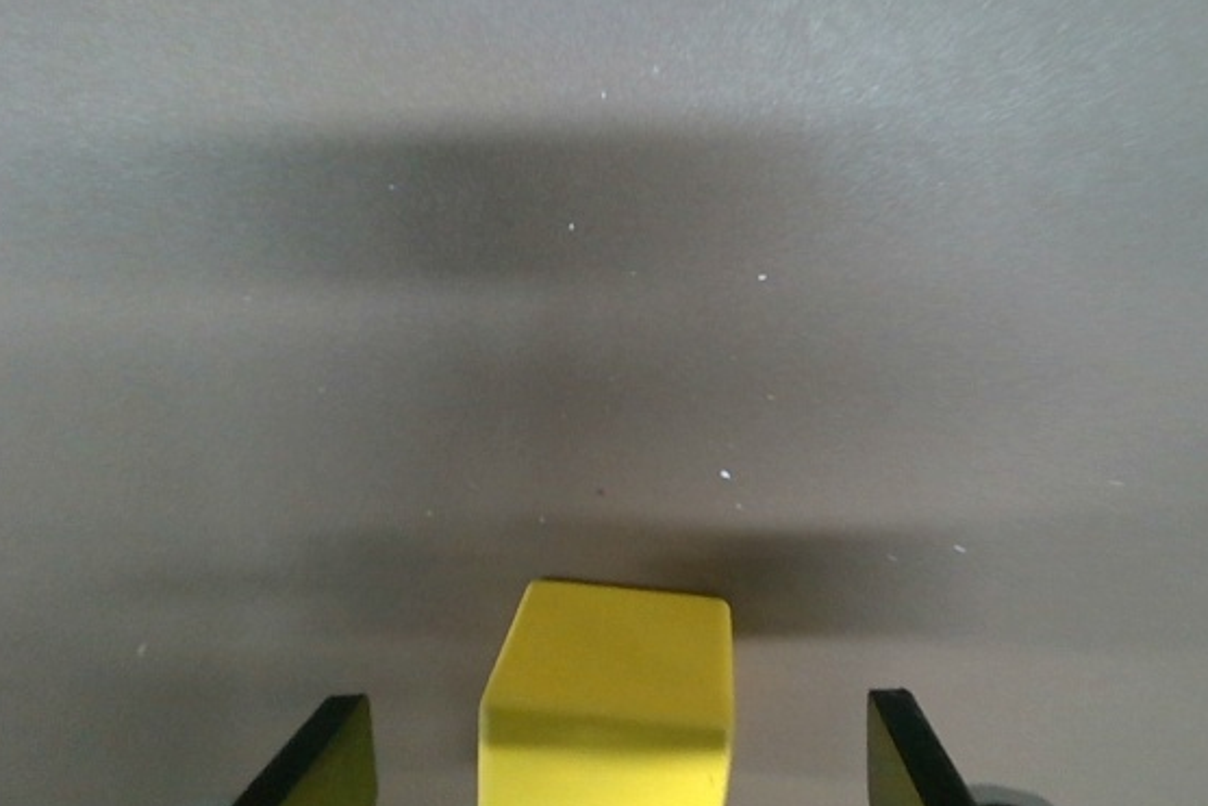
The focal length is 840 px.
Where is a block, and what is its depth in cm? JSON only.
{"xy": [607, 715], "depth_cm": 15.7}
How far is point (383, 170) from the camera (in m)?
0.175
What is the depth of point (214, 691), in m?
0.216
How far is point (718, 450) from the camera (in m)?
0.190
